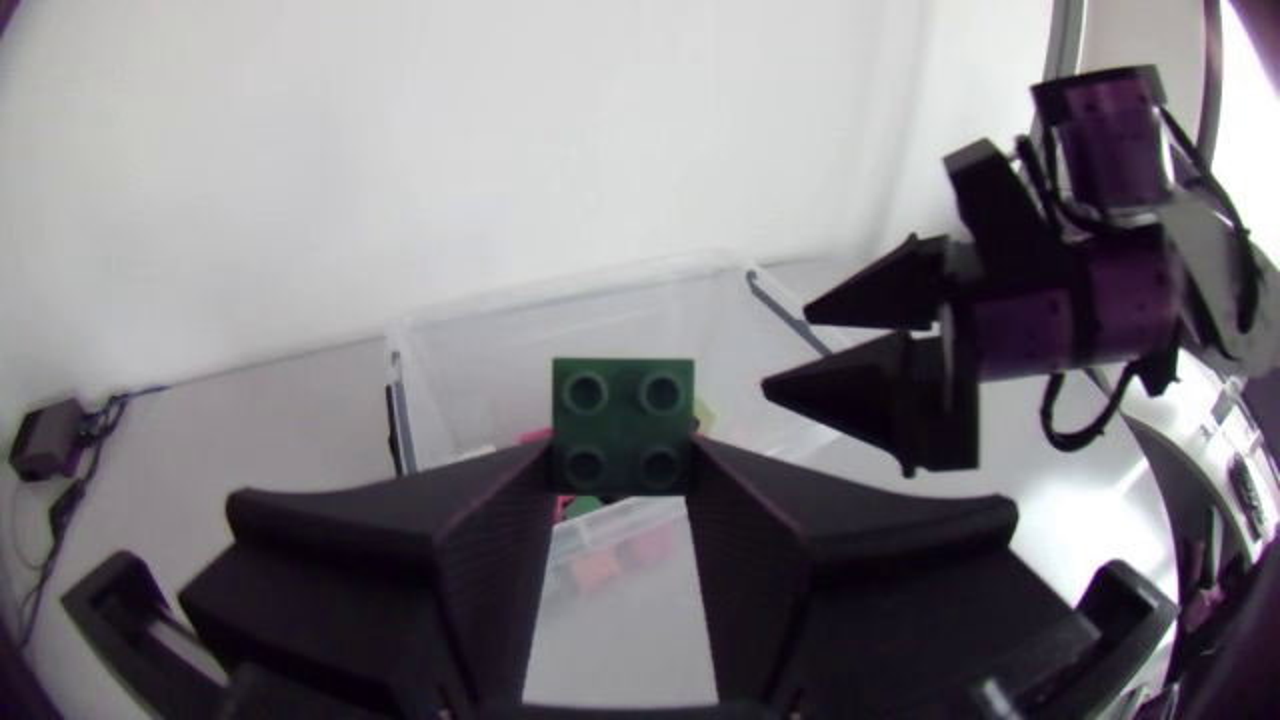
The breadth of the green brick located at (621, 399) is about 1.2 in.
The camera is separated from the green brick located at (621, 399) by 3.9 in.
